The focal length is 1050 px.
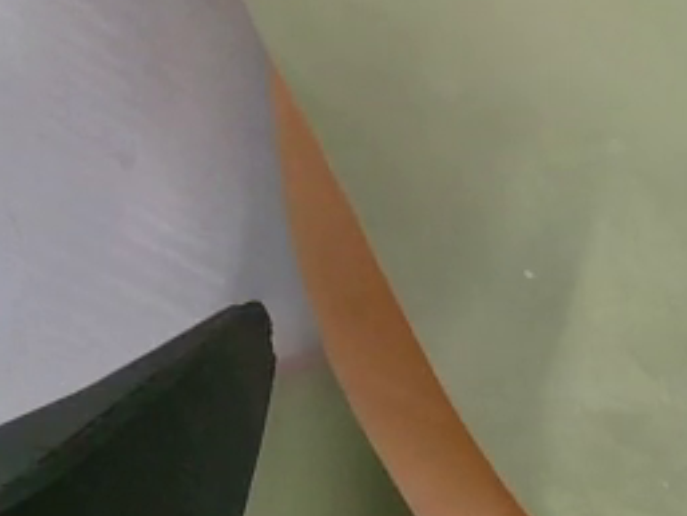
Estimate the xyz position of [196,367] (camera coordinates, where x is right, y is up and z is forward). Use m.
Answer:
(-0.016, -0.012, 0.125)

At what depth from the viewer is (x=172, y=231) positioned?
0.21m

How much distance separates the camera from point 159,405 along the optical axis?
0.11 metres

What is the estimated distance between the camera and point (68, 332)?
0.21 meters

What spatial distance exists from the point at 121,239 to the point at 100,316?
0.02 m

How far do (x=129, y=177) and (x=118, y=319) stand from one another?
31mm

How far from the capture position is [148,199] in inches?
8.07

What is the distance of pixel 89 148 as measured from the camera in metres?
0.20

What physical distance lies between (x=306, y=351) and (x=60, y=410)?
0.12 meters

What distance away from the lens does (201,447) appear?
12.6 cm

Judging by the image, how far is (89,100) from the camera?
0.19 m

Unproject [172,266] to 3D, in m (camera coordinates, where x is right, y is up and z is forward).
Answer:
(-0.032, -0.001, 0.214)

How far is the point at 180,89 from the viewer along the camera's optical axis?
0.20m

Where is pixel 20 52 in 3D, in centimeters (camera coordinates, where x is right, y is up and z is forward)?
(-5.3, 3.5, 18.5)

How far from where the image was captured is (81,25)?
0.18 meters
